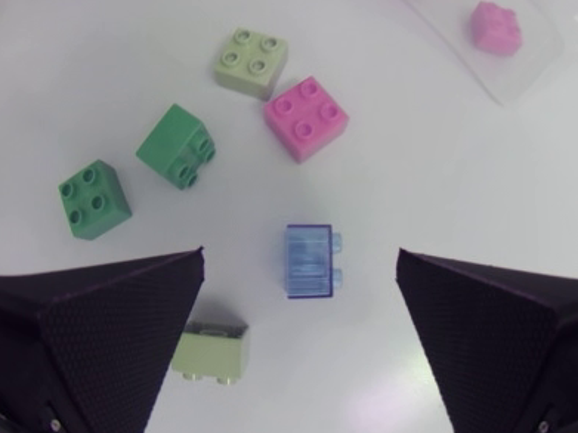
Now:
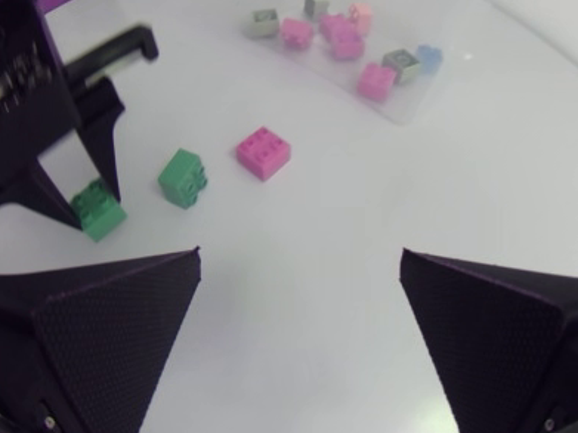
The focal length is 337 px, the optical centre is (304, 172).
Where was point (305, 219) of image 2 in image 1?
[348, 233]
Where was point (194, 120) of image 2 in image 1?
[213, 46]
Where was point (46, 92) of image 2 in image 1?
moved
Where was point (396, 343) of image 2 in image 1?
[418, 408]
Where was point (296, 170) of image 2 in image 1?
[350, 151]
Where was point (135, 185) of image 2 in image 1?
[120, 140]
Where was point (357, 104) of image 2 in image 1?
[449, 59]
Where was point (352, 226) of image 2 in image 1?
hidden
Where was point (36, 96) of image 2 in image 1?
moved
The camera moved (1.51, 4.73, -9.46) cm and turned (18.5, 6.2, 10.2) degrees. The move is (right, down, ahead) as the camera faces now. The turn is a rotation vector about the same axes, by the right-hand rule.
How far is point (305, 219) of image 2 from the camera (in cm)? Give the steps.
In image 1: (348, 233)
Lens distortion: small
With the camera's turn undone = (348, 233) rotated by (-18.5, -6.2, -10.2) degrees = (336, 348)
Disparity in y = 348 - 219 = 129 px
Pixels from centre = 348 - 172 = 176 px
Depth = (focal length * move down - pixels from centre * move ahead) / disparity = (337 * 4.73 - 176 * (-9.46)) / 129 = (1594.01 - (-1664.96)) / 129 = 3258.97 / 129 = 25.3 cm
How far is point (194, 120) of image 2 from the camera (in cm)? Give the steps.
In image 1: (213, 46)
Lens distortion: too large to triangulate
Estimated depth ≈ 30.0 cm
